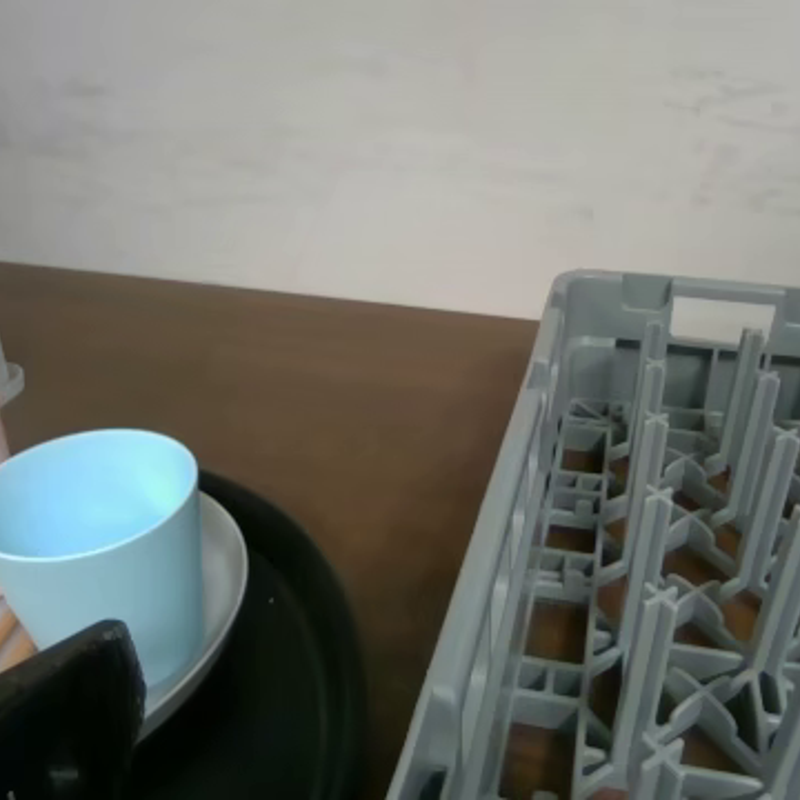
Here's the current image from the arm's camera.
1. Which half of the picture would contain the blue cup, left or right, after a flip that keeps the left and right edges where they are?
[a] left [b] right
a
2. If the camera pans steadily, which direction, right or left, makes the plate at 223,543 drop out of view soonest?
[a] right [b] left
a
